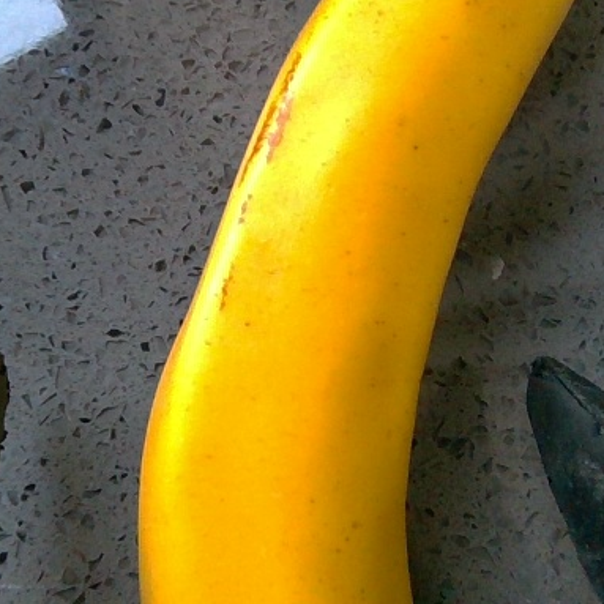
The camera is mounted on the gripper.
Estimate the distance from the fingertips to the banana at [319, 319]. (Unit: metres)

Around 0.029 m, I'd say.

